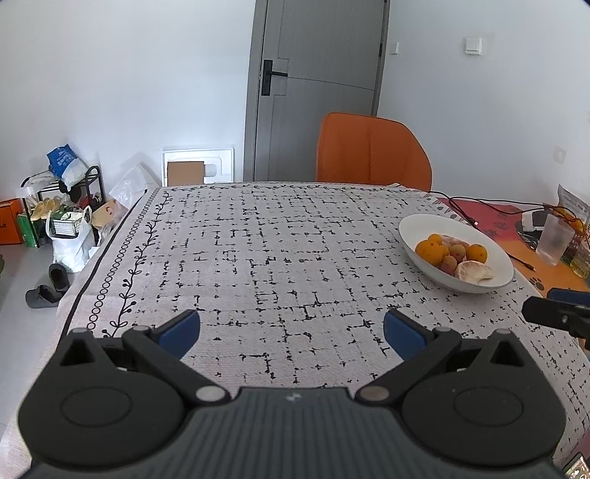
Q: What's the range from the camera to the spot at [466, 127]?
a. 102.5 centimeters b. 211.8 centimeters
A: a.
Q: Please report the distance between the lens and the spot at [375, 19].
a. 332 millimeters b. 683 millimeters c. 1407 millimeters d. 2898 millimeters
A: c.
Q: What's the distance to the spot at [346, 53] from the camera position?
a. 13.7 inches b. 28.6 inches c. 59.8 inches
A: c.
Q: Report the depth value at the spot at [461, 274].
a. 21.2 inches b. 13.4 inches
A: b.
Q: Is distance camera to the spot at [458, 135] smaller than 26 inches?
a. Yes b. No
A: b.
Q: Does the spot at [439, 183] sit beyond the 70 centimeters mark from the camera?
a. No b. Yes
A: b.
